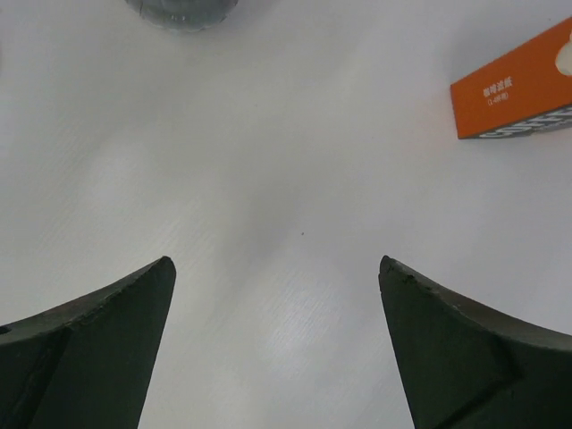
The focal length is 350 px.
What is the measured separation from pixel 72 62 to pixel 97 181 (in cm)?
10.9

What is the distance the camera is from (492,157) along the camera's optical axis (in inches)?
13.73

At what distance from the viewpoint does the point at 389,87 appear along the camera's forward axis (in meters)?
0.339

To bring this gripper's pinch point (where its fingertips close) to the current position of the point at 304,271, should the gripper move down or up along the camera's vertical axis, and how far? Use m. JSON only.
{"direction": "down", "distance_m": 0.029}

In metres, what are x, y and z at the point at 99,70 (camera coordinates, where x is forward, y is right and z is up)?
(0.309, -0.166, 0.131)

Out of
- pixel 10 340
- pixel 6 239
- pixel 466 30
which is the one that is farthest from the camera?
pixel 466 30

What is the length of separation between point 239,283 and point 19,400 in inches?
10.14

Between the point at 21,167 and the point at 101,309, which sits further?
the point at 21,167

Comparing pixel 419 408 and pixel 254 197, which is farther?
pixel 254 197

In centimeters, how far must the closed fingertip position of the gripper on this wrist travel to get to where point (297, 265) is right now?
17.7

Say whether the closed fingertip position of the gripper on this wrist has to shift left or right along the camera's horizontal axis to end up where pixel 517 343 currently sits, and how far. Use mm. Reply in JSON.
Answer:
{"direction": "right", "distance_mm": 47}

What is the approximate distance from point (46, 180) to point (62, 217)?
3.4cm

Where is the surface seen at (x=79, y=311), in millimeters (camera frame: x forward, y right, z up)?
(87, -52, -24)

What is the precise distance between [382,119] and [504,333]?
0.963 ft

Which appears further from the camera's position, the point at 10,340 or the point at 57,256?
the point at 57,256

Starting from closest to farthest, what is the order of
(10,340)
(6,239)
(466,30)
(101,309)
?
(10,340) → (101,309) → (6,239) → (466,30)

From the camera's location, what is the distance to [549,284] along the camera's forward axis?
0.351 meters

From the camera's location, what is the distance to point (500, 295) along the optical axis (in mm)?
345

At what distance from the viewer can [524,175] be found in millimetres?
352

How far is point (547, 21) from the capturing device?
1.181ft

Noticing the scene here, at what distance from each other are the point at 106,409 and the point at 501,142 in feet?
1.286

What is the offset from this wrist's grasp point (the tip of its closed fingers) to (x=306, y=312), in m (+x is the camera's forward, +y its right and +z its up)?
(0.174, 0.022, -0.067)

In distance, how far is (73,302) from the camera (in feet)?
0.300

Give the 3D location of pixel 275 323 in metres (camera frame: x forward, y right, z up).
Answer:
(0.320, -0.009, -0.096)

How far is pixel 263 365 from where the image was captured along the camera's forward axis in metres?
0.317

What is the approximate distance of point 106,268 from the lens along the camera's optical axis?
305 mm

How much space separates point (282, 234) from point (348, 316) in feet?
0.323
